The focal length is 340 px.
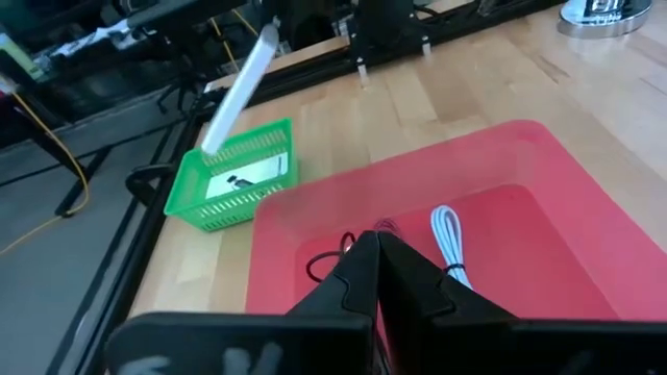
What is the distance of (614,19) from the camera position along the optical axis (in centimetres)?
41.9

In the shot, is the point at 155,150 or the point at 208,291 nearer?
the point at 208,291

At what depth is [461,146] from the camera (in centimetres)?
29.1

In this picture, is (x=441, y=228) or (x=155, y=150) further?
(x=155, y=150)

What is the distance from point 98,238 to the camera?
1.97m

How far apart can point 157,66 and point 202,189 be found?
322.0 centimetres

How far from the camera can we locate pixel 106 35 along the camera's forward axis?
66.75 inches

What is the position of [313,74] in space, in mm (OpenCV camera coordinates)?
(-40, -200, 579)

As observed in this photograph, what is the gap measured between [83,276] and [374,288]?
87.29 inches

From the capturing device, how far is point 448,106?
0.43 metres

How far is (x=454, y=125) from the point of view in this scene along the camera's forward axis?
40.3 cm

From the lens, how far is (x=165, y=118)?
2.80 meters

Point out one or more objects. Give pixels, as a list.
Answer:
- thin black cable [321,255]
- thin white coiled cable [450,242]

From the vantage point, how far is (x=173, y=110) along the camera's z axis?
9.322 feet

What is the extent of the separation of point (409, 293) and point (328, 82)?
0.55 metres

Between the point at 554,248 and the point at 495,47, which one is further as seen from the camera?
the point at 495,47

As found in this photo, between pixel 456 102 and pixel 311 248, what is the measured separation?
26.5cm

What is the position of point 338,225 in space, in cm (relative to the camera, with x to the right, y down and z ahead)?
(0.2, 3.5, 34.2)
